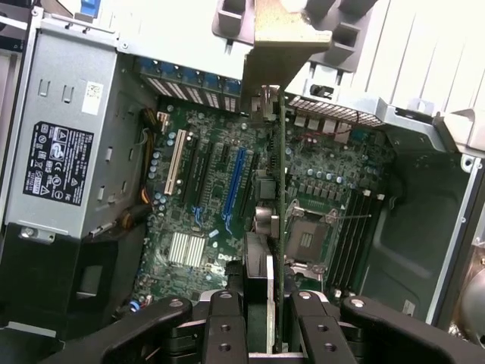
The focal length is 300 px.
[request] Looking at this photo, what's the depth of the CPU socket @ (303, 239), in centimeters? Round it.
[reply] 41 cm
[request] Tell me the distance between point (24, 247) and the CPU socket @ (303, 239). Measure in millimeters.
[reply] 316 mm
